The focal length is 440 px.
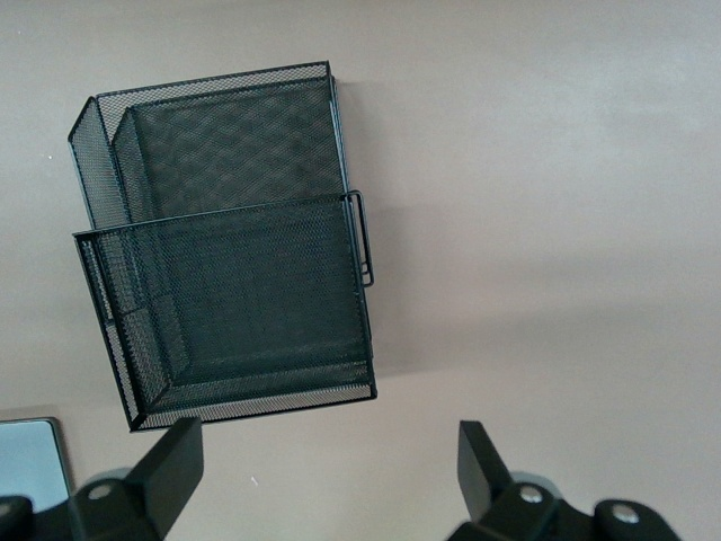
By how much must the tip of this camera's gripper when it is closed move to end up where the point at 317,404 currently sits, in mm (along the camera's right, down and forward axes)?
(-34, 68, 259)

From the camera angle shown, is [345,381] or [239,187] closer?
[345,381]

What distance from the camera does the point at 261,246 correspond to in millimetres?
534

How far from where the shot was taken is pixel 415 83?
50.5 centimetres

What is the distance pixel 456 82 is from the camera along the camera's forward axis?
0.51 meters

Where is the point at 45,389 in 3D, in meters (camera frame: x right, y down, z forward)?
(-0.423, 0.156, 0.574)

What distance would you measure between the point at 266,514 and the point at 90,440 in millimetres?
263

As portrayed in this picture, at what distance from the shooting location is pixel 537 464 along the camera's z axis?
605mm

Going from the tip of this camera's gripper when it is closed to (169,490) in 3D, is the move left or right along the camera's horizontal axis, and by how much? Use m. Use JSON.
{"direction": "left", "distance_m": 0.044}

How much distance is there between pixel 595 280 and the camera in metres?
0.55

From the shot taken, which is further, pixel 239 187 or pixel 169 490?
pixel 239 187

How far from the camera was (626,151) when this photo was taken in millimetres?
523

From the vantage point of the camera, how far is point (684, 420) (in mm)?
594

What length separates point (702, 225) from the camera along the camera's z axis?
1.779 feet

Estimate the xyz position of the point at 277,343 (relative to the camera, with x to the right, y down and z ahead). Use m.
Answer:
(-0.110, 0.091, 0.559)

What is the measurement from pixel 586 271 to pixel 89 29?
656 millimetres

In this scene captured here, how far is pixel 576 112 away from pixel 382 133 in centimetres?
23.2

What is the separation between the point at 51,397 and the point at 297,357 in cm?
34.0

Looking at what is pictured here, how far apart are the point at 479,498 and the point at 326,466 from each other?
0.53 m

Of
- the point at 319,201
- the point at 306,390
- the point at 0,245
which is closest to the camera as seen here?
the point at 319,201

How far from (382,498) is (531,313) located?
0.33 m

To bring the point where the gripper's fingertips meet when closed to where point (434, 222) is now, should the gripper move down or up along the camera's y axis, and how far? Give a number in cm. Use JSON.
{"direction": "up", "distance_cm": 12.1}

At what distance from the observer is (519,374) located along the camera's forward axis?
57.7 centimetres

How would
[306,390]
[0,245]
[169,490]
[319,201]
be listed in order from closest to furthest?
[169,490] → [319,201] → [306,390] → [0,245]

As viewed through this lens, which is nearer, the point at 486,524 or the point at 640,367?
the point at 486,524

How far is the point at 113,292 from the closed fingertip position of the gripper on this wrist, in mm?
358

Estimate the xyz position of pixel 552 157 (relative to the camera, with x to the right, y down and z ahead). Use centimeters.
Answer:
(22.8, -13.9, 52.4)
